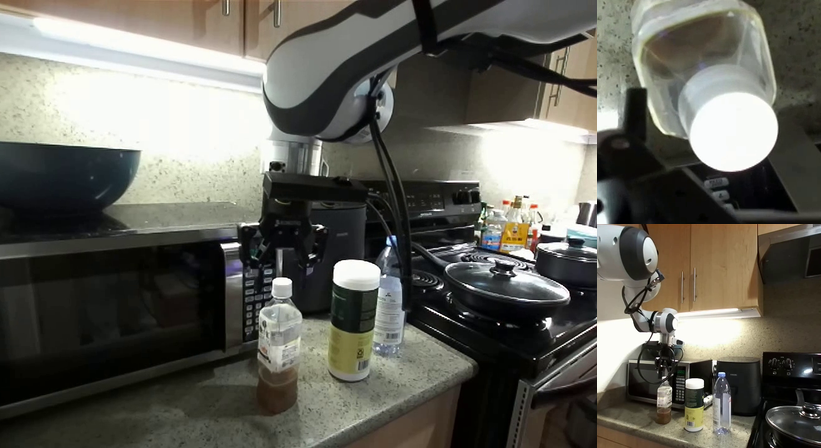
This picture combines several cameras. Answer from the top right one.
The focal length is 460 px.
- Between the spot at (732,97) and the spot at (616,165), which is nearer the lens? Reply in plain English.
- Comparing the spot at (616,165) and the spot at (732,97), the smaller distance from the camera belongs to the spot at (616,165).
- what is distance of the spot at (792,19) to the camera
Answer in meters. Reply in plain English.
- The camera is separated from the spot at (792,19) by 0.375 meters.
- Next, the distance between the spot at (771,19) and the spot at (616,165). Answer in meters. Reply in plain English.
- A string stretched from the spot at (771,19) to the spot at (616,165) would measure 0.282 meters.
